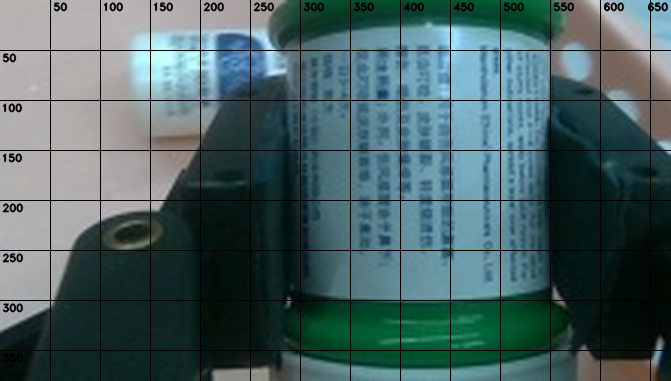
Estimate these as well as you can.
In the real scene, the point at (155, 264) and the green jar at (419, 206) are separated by 0.032 metres, point to point.
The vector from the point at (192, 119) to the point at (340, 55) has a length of 0.113 metres.
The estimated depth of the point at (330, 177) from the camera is 0.087 metres.
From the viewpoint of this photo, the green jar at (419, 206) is 0.082 metres away.
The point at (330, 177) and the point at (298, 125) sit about 0.010 metres from each other.
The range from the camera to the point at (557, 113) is 0.093 metres.
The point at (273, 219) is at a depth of 0.082 metres.
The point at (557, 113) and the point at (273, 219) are 0.044 metres apart.
